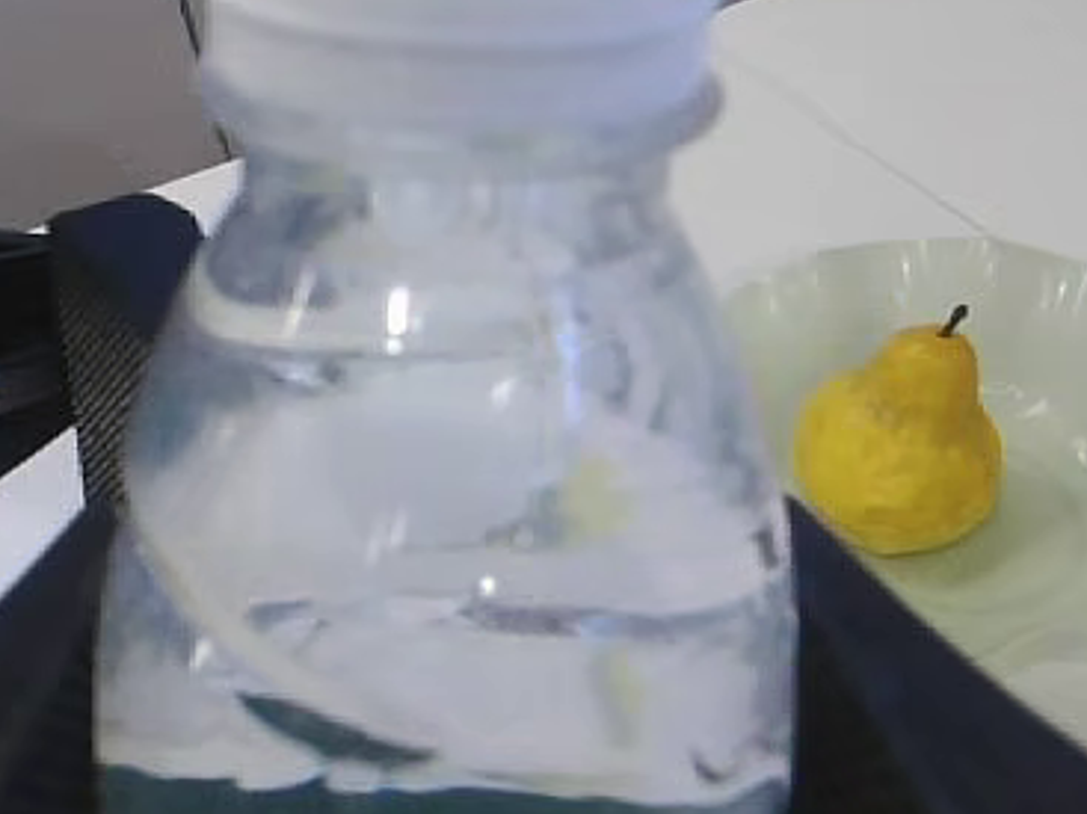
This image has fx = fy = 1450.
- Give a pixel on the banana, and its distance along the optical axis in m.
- not visible
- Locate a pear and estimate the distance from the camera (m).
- 898,442, 0.547 metres
